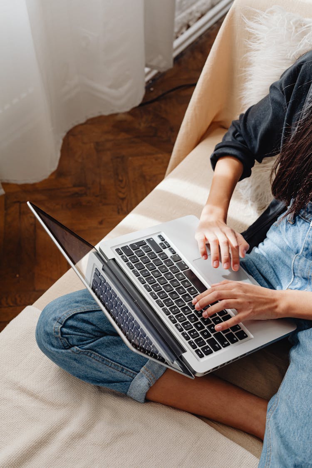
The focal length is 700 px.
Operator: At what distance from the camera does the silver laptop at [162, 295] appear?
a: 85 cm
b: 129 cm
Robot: b
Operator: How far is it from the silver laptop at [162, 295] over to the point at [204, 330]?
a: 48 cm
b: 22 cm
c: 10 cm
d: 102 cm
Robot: c
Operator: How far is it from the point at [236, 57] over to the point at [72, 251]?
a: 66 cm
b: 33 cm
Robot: a
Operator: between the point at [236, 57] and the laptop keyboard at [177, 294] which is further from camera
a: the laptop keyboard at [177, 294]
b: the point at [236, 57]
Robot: b
